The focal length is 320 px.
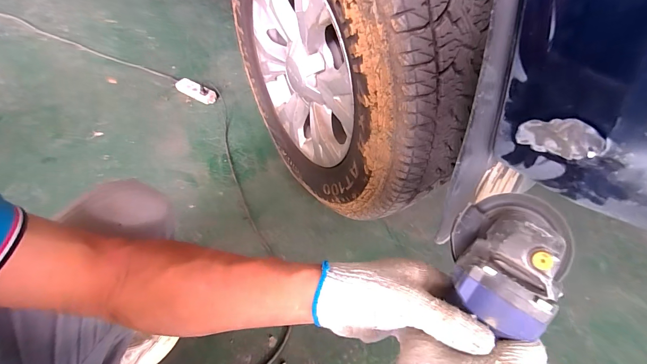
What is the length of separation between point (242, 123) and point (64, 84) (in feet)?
2.449

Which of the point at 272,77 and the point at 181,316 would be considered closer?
the point at 181,316

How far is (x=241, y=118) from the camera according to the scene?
115.6 centimetres

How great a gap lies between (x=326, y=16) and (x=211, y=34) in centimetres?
133.6

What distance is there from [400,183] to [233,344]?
0.472 metres

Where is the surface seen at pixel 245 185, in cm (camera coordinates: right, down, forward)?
(-23.3, 1.0, 95.7)

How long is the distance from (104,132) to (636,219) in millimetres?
1291

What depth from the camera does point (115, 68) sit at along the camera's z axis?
51.98 inches

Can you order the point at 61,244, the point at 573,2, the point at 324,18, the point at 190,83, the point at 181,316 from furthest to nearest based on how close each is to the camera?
1. the point at 190,83
2. the point at 324,18
3. the point at 181,316
4. the point at 61,244
5. the point at 573,2

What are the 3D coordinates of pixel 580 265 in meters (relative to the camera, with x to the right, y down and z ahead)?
(0.625, 0.202, 0.777)

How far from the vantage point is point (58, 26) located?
4.905 feet

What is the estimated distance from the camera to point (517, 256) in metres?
0.257

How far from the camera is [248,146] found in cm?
104.9

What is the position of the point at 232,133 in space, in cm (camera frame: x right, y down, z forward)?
(-31.3, -16.7, 109.9)

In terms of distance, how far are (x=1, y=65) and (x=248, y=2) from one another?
1208 millimetres

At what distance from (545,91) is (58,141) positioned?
49.82 inches

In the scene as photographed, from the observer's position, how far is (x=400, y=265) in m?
0.279

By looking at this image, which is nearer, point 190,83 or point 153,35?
point 190,83

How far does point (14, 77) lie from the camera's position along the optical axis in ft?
4.030

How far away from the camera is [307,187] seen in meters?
0.872

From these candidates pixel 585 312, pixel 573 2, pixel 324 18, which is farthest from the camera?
pixel 585 312

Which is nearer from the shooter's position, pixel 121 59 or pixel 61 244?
pixel 61 244

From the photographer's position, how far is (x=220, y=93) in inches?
48.04
